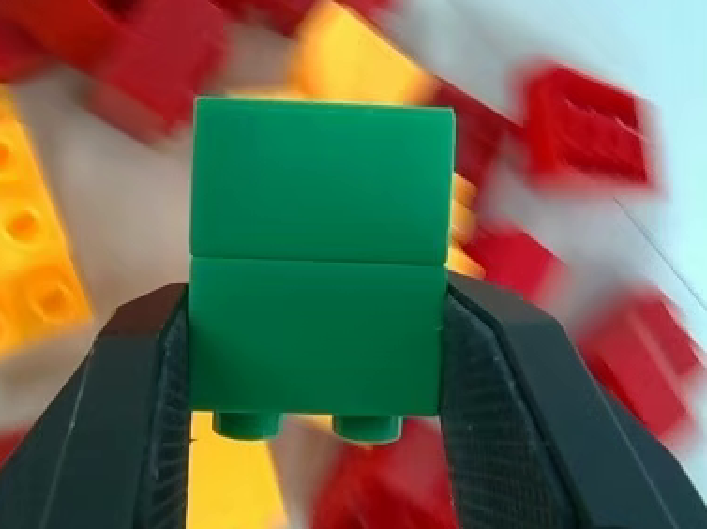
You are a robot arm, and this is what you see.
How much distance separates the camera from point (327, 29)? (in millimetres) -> Depth: 179 mm.
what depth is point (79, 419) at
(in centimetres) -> 6.6 cm or so.
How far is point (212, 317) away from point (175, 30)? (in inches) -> Best guess: 3.6 in.
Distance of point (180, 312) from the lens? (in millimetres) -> It's about 91 mm away.
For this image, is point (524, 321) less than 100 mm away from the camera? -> yes
